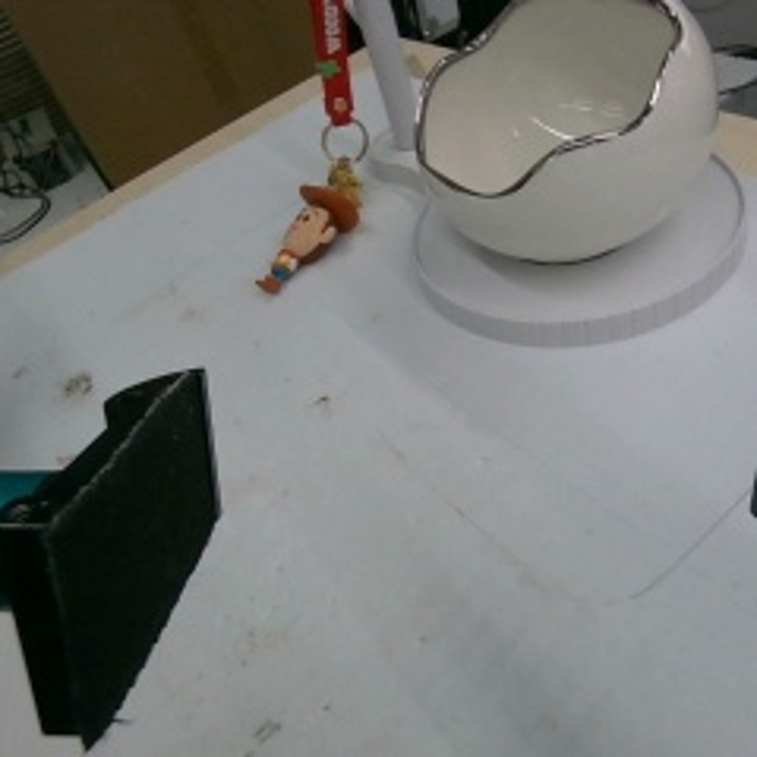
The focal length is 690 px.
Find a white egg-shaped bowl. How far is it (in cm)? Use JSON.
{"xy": [569, 111], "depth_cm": 35.1}
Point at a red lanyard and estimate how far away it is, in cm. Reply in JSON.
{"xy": [332, 55], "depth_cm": 38.9}
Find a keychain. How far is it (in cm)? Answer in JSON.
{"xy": [326, 219], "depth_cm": 39.9}
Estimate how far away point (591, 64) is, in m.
0.337
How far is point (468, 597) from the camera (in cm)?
23.7
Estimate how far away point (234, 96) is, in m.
1.829
